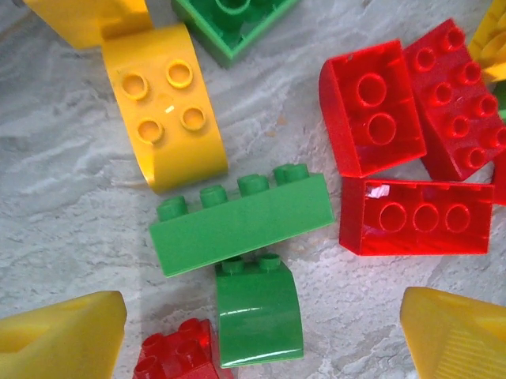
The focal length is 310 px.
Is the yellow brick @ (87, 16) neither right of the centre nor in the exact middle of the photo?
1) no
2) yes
2)
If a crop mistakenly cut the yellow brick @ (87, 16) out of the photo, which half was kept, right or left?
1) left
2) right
2)
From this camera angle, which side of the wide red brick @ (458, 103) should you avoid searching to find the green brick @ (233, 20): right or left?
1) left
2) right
2)
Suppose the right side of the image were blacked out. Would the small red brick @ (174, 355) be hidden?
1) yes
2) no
2)
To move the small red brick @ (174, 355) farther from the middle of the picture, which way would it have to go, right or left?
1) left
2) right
1)
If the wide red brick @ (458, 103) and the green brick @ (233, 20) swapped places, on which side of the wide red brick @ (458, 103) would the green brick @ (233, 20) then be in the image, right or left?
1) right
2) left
1)
